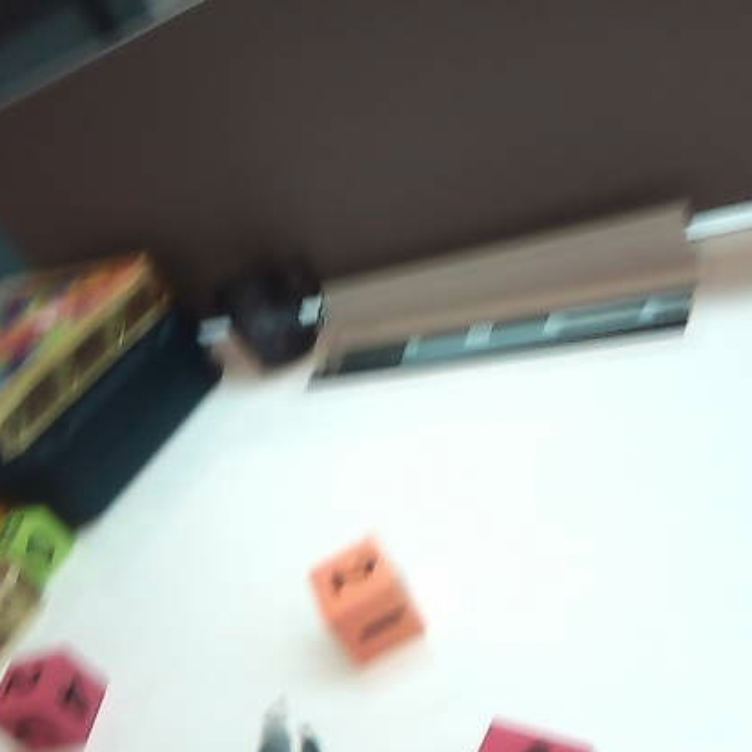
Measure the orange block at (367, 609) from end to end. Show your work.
Actual size ≈ 6.4 cm
Edges: (339, 554), (387, 646)
Size in pixels = √((387 − 339)² + (646 − 554)²) = 104 px
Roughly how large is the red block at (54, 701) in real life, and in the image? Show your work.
Actual size ≈ 7.1 cm
Edges: (4, 677), (93, 721)
Size in pixels = √((93 − 4)² + (721 − 677)²) = 99 px
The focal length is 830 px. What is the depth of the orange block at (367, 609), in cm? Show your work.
Distance = focal length × actual size / size in pixels = 830 × 6.4 / 104 = 51.1 cm
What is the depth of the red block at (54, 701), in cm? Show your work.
Distance = focal length × actual size / size in pixels = 830 × 7.1 / 99 = 59.5 cm
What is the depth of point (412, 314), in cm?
84.0
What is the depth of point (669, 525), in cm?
49.5
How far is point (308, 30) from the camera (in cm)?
68.6
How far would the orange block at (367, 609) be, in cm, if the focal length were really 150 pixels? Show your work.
Distance = focal length × actual size / size in pixels = 150 × 6.4 / 104 = 9.2 cm
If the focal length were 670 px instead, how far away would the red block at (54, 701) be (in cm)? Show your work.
Distance = focal length × actual size / size in pixels = 670 × 7.1 / 99 = 48.1 cm
